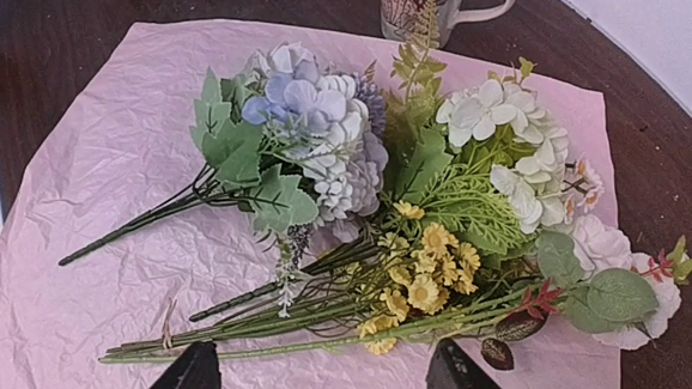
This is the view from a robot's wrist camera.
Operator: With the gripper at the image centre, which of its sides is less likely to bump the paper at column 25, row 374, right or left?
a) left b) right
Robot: b
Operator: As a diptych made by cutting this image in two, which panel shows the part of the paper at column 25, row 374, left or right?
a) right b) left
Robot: b
